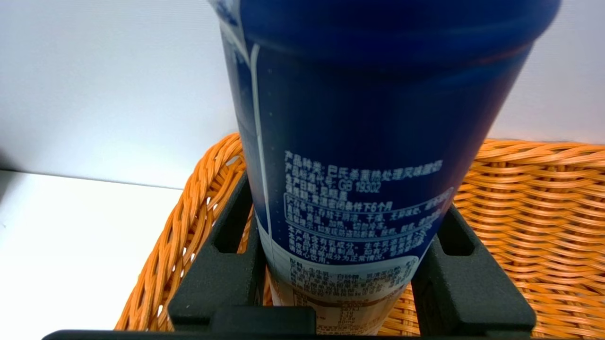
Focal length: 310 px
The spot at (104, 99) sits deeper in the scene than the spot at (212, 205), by 4 centimetres.
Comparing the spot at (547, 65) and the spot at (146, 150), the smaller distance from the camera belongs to the spot at (547, 65).
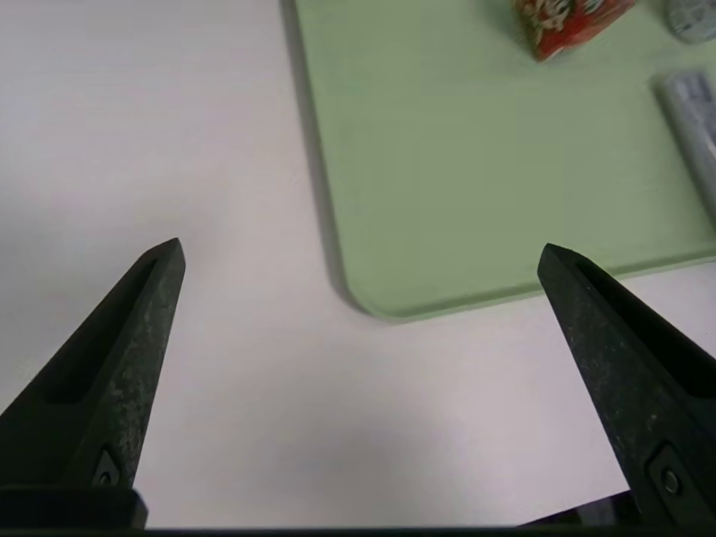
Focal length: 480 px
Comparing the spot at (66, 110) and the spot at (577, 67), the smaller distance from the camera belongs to the spot at (66, 110).
